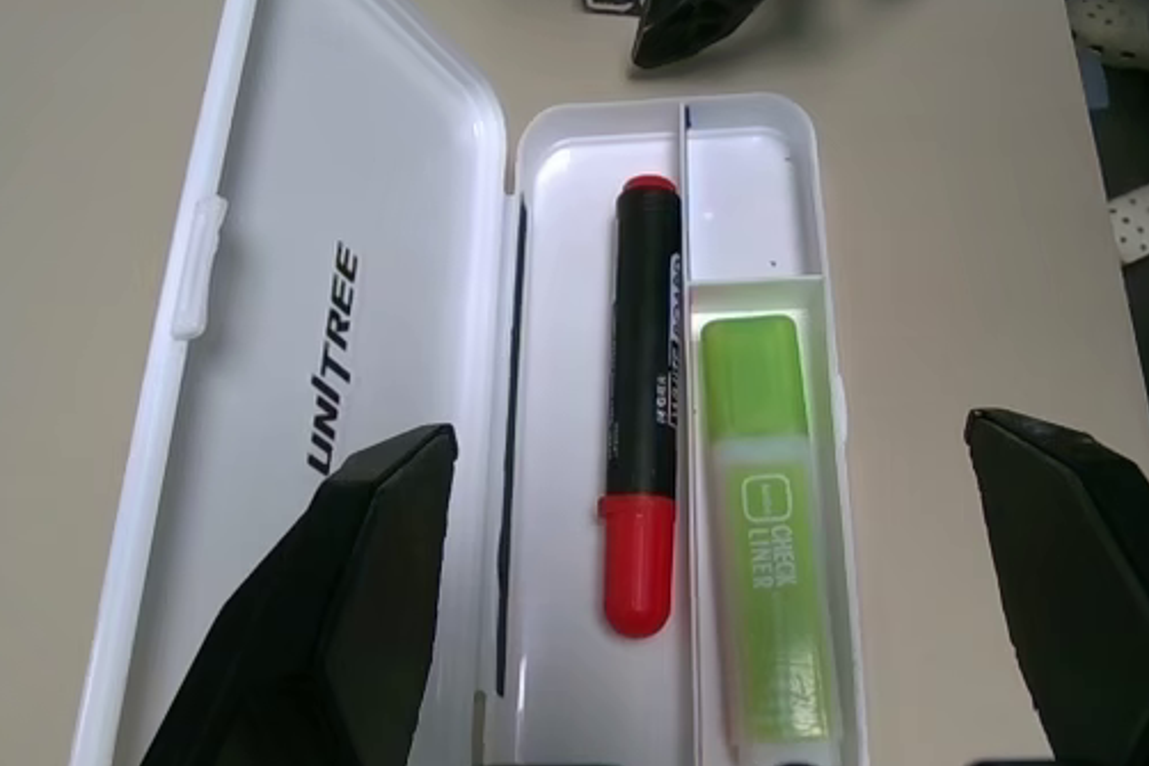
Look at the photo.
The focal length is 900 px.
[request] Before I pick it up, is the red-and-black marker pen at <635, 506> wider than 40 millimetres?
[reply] No.
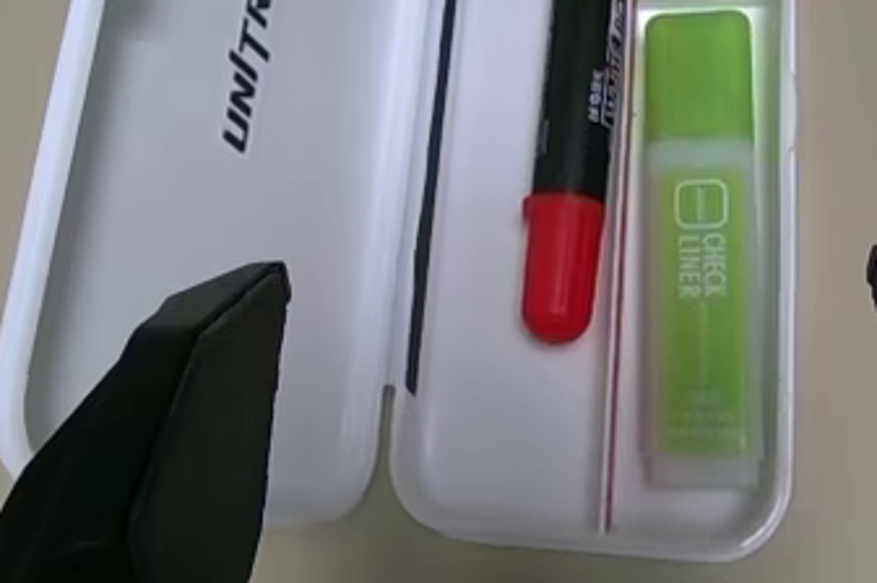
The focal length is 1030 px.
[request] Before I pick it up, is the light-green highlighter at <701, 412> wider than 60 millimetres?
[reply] No.
